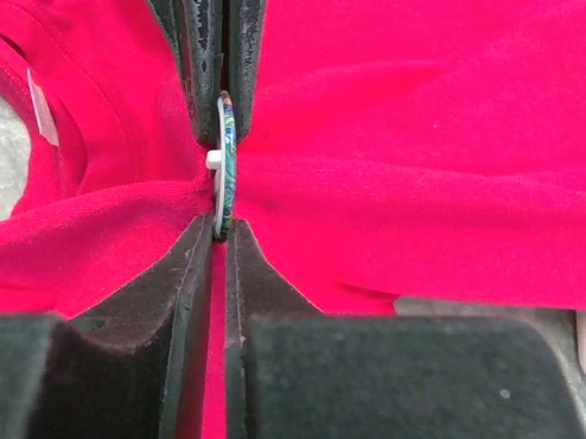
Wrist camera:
(1) Suppose the white neck label doesn't move. Would the small white nub have to travel farther from the camera or closer to the camera to reach it?
Solution: farther
(2) Pick the small white nub as your reference: is the white neck label to the left or to the right in the frame?
Solution: left
